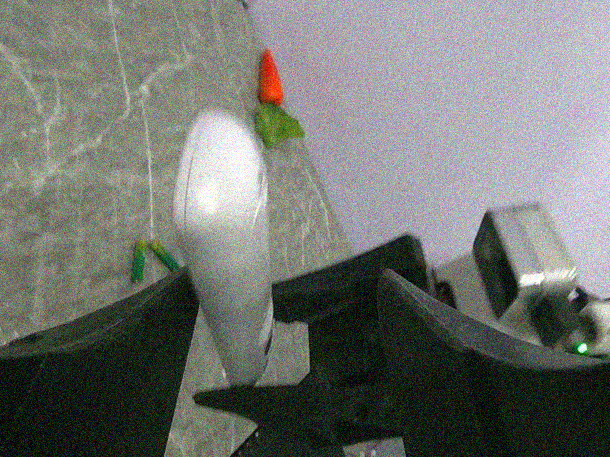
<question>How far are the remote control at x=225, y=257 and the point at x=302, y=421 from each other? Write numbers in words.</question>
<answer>Twelve centimetres.</answer>
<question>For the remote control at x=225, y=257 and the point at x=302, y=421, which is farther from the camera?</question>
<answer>The point at x=302, y=421.</answer>
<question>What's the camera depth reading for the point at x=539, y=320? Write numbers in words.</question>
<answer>Fifteen centimetres.</answer>
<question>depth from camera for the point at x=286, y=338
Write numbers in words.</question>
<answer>Fifty-one centimetres.</answer>
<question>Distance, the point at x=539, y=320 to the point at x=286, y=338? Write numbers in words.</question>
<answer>Forty centimetres.</answer>
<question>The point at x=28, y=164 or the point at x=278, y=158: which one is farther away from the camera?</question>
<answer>The point at x=278, y=158.</answer>
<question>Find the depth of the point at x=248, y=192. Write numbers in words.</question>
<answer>Eleven centimetres.</answer>
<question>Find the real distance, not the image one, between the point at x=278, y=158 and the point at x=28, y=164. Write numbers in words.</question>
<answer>Forty-one centimetres.</answer>
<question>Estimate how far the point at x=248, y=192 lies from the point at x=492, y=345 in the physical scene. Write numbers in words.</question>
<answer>Seven centimetres.</answer>
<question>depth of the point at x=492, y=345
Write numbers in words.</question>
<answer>Eight centimetres.</answer>
